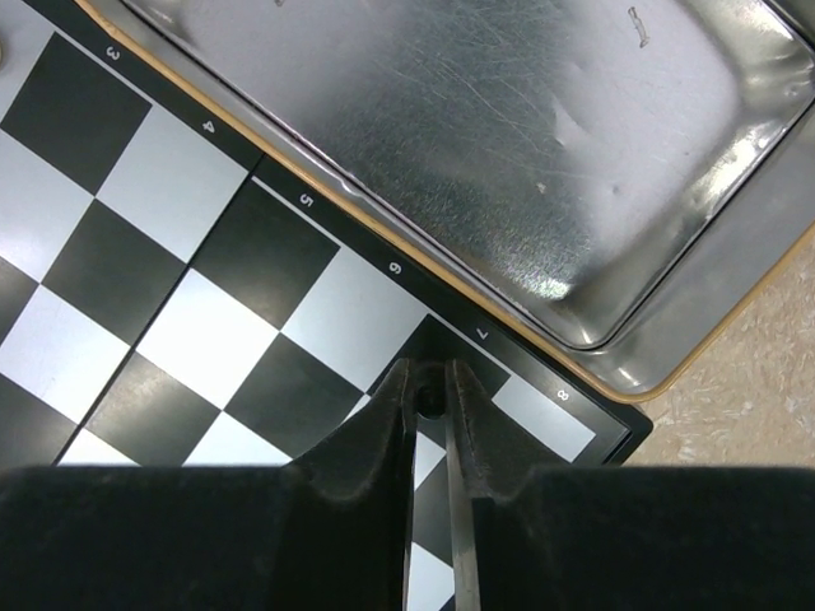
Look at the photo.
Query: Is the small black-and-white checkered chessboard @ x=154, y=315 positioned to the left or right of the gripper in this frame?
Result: The answer is left.
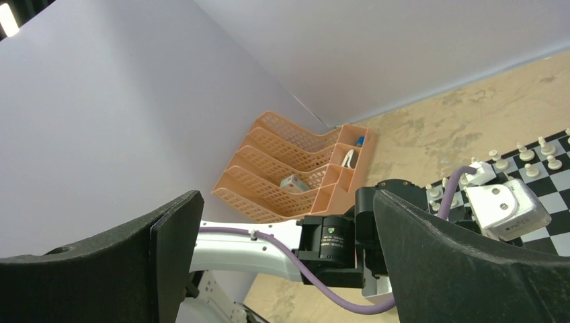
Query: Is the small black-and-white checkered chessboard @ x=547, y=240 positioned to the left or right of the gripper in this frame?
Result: The answer is right.
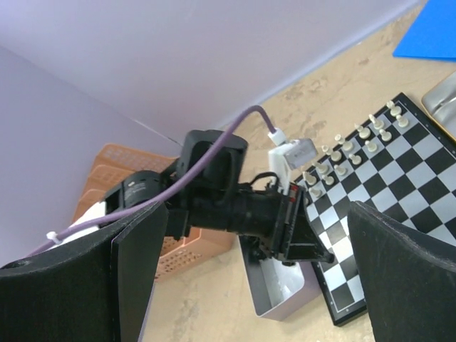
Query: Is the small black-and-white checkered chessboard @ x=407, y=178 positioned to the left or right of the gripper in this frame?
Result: The answer is right.
